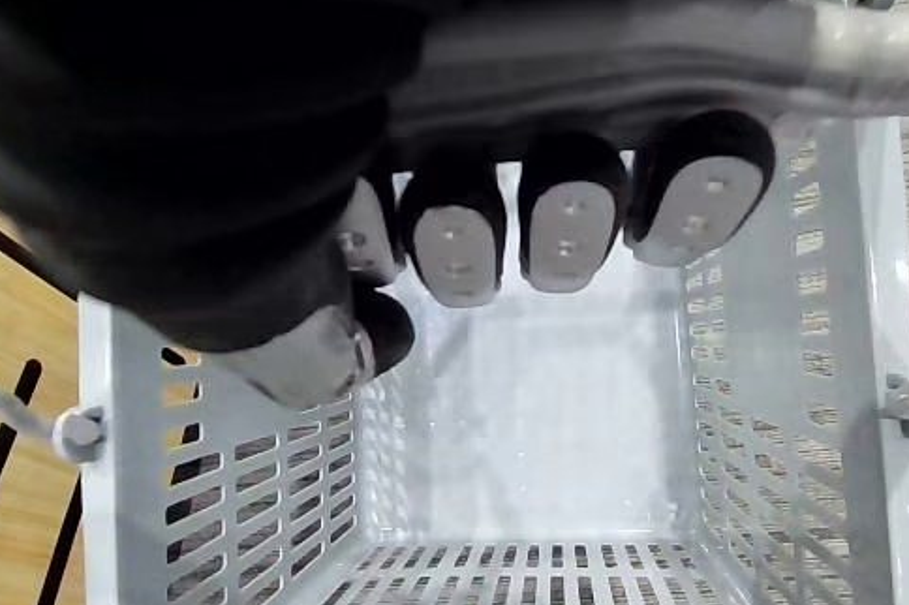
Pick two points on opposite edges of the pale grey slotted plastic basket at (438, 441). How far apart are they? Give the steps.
Physical span ≈ 23.7 cm
Endpoints: (103, 452), (895, 427)
Span in the image = √((895 − 103)² + (452 − 427)²) = 792 px
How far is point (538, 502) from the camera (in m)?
0.365
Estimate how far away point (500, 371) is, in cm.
38.0
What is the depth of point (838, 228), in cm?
16.5
